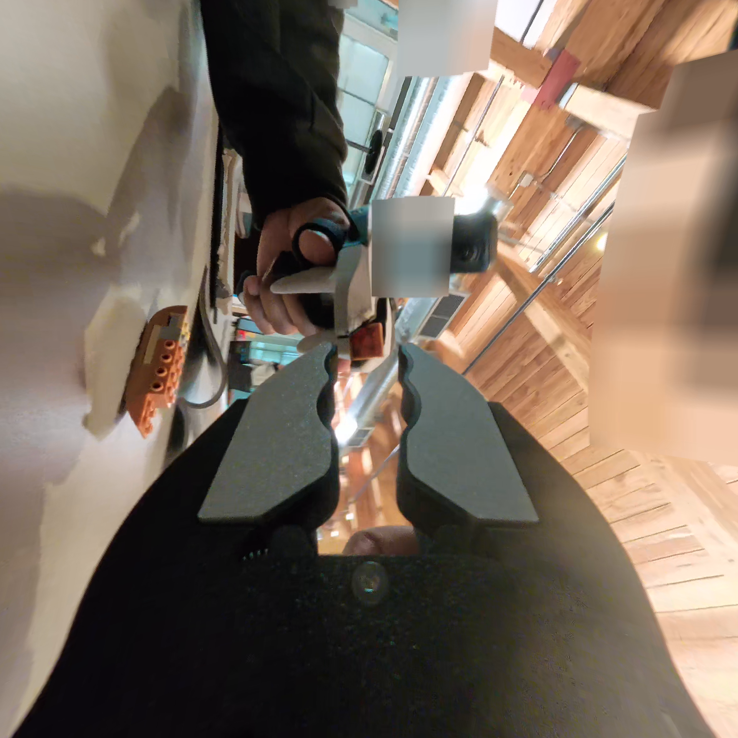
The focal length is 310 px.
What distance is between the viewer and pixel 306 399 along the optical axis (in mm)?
94

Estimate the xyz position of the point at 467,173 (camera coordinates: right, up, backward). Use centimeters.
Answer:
(136.1, 271.4, -429.2)

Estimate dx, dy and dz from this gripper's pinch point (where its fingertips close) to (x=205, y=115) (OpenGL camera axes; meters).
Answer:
(-0.137, 0.204, -0.117)

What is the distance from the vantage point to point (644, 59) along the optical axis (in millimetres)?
2334

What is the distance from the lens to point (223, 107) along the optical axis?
0.224m

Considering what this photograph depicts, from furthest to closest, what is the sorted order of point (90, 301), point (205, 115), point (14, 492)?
point (205, 115) → point (90, 301) → point (14, 492)

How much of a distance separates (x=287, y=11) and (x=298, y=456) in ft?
0.955

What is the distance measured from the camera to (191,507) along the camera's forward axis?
0.064 meters

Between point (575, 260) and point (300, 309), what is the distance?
127.05 inches

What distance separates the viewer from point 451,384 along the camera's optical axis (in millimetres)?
101

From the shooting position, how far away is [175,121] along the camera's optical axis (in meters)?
0.178

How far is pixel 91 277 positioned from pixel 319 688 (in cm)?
12.9

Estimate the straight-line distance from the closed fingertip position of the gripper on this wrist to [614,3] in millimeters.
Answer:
3777

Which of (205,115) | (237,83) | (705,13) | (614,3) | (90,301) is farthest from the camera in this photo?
(614,3)

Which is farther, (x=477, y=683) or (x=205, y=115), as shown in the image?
(x=205, y=115)

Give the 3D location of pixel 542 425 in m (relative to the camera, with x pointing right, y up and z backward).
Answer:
(1.595, -0.520, -2.840)

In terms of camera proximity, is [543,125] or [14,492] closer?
[14,492]

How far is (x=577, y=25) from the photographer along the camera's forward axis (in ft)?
7.516

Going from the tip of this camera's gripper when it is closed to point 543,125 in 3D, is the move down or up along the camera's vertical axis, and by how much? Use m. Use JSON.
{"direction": "up", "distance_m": 2.138}

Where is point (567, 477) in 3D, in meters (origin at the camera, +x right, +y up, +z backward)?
(0.046, -0.025, -0.072)

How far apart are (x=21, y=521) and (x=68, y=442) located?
2.6cm

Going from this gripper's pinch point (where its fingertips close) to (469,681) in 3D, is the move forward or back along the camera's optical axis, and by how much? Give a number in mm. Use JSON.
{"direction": "back", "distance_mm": 104}

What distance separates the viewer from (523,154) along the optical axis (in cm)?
288.8

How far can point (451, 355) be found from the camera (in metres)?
3.835

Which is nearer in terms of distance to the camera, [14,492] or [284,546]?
[284,546]

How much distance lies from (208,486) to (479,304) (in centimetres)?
405.2

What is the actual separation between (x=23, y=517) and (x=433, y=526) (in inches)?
4.21
